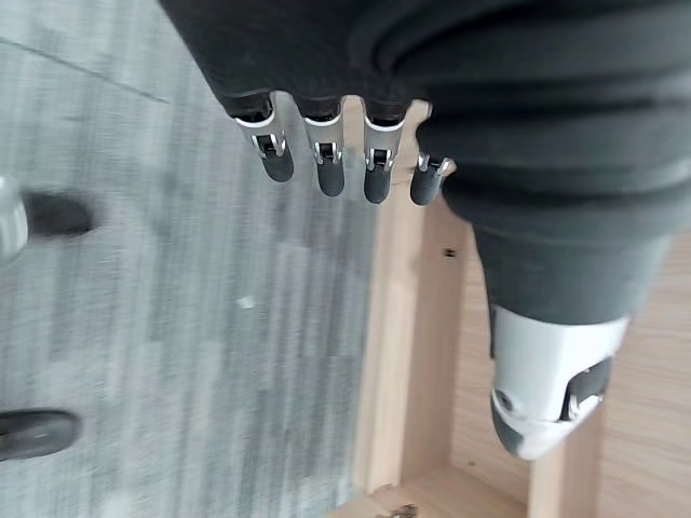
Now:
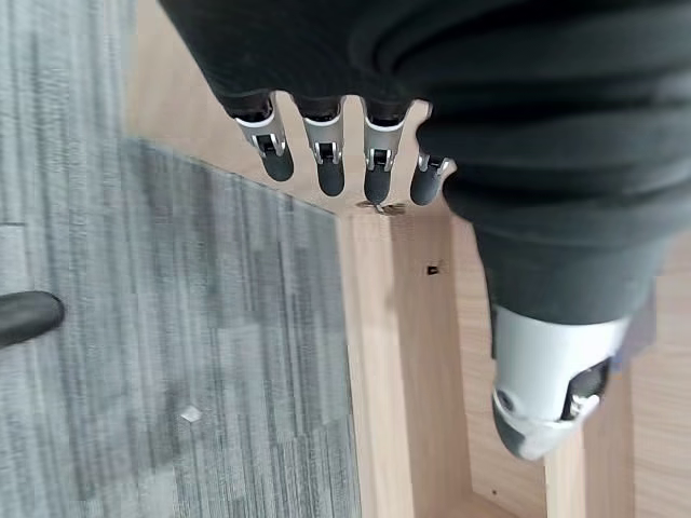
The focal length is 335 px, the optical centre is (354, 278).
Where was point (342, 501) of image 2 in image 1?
[341, 431]
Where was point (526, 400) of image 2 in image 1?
on the gripper
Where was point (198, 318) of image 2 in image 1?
[268, 227]
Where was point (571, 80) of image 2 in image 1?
on the gripper
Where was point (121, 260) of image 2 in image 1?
[227, 160]
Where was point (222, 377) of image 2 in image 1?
[274, 282]
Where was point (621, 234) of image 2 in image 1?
on the gripper
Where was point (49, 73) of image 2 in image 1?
hidden
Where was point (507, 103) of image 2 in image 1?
on the gripper
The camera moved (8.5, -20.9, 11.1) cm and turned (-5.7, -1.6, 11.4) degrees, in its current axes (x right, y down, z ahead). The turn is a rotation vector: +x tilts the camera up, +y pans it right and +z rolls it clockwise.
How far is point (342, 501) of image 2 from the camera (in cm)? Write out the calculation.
Same point in image 1: (341, 431)
Lens distortion: small
Corrected for the turn = (341, 431) rotated by (5.7, 1.6, -11.4) degrees = (377, 391)
Parallax in y = 391 − 501 = -110 px
Pixels from centre = 391 − 278 = 113 px
Depth = (focal length × move down − pixels from centre × move ahead) ÷ parallax = (335 × (-20.9) − 113 × 11.1) ÷ (-110) = (-7001.5 − 1254.3) ÷ (-110) = -8255.8 ÷ (-110) = 75.1 cm
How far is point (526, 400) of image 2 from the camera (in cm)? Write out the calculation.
Same point in image 1: it moves with the camera, so can't triangulate
Depth ≈ 7.0 cm
